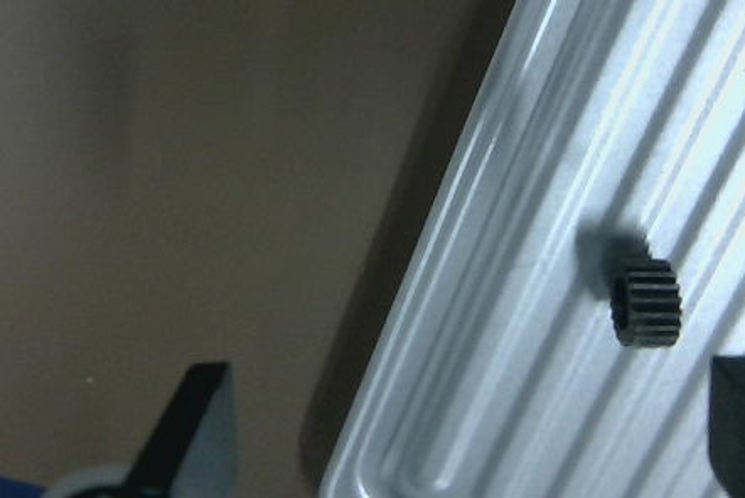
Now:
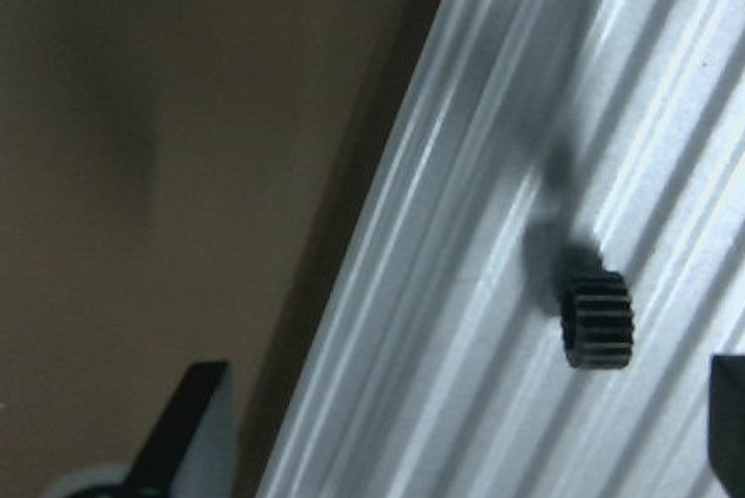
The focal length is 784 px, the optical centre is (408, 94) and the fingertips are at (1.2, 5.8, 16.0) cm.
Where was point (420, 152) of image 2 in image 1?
[485, 149]
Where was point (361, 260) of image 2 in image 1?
[431, 248]
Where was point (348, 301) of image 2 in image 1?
[417, 284]
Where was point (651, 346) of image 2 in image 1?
[692, 325]
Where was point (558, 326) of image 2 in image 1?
[608, 307]
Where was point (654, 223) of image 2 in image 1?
[697, 214]
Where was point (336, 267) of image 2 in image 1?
[407, 256]
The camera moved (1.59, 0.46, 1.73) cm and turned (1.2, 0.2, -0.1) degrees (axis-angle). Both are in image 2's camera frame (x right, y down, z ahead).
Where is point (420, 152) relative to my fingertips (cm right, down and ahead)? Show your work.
Same point in image 1: (485, 149)
Lens distortion: small
With the camera's turn undone = (485, 149) rotated by (-1.2, -0.2, 0.1) degrees = (482, 166)
Disparity in x = 482 − 420 = 62 px
Pixels from centre = 482 − 408 = 74 px
Depth = (focal length × move right − pixels from centre × move ahead) ÷ disparity = (784 × 1.59 − 74 × 1.73) ÷ 62 = (1246.56 − 128.02) ÷ 62 = 1118.54 ÷ 62 = 18.0 cm
Right of the camera = (x − centre x) × depth ÷ focal length = (420 − 408) × 18.0 ÷ 784 = 0.3 cm
Down from the camera = (y − centre y) × depth ÷ focal length = (152 − 94) × 18.0 ÷ 784 = 1.3 cm
From the fingertips = (right, down, depth) − fingertips = (0.3, 1.3, 18.0) − (1.2, 5.8, 16.0) = (-0.9, -4.5, 2.0) cm
Would the fingertips close on that exact spot? no
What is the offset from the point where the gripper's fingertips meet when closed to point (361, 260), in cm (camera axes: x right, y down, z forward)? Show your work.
Same point in image 1: (431, 248)
Lens distortion: small
With the camera's turn undone = (431, 248) rotated by (-1.2, -0.2, 0.1) degrees = (428, 265)
Disparity in x = 428 − 361 = 67 px
Pixels from centre = 428 − 408 = 20 px
Depth = (focal length × move right − pixels from centre × move ahead) ÷ disparity = (784 × 1.59 − 20 × 1.73) ÷ 67 = (1246.56 − 34.6) ÷ 67 = 1211.96 ÷ 67 = 18.1 cm
Right of the camera = (x − centre x) × depth ÷ focal length = (361 − 408) × 18.1 ÷ 784 = -1.1 cm
Down from the camera = (y − centre y) × depth ÷ focal length = (260 − 94) × 18.1 ÷ 784 = 3.8 cm
From the fingertips = (right, down, depth) − fingertips = (-1.1, 3.8, 18.1) − (1.2, 5.8, 16.0) = (-2.3, -2.0, 2.1) cm
Would the fingertips close on that exact spot? no
